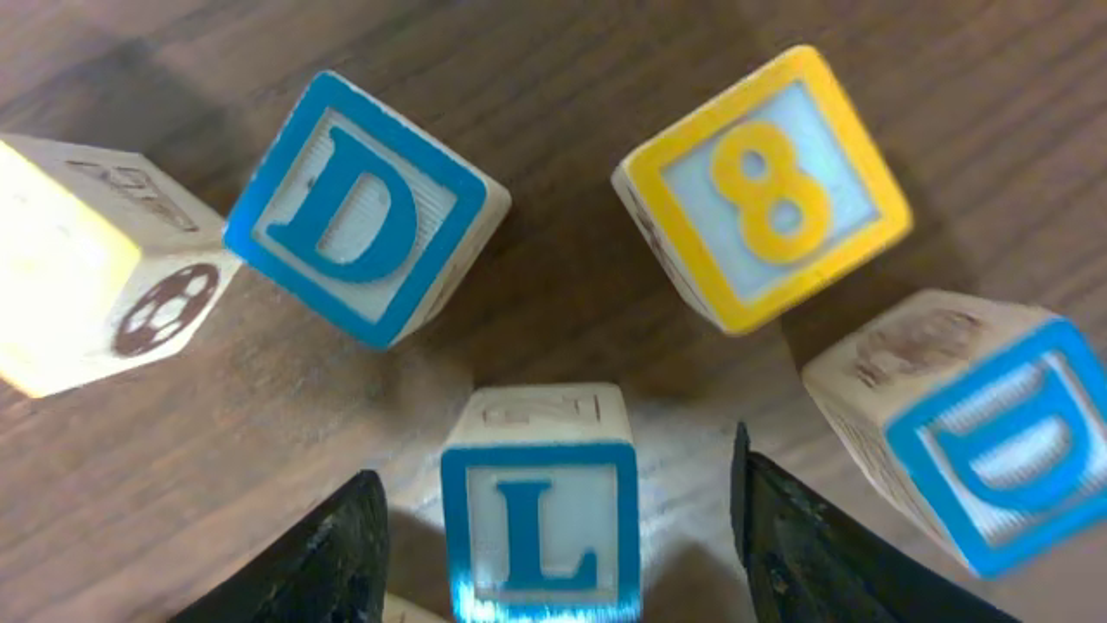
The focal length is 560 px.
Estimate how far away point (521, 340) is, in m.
0.114
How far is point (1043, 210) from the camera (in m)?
0.107
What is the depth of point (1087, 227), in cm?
10.8
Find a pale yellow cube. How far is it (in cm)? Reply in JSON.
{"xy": [78, 269], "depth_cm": 8.5}
